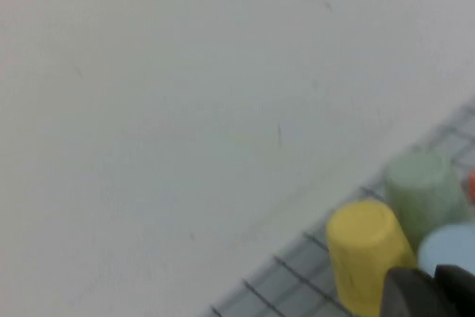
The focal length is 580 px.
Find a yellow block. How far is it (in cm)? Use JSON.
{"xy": [367, 241], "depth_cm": 46.0}
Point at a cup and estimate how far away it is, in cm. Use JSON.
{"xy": [426, 196], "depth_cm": 48.6}
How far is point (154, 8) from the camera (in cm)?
52.0
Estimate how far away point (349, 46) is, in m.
0.661
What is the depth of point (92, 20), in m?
0.496
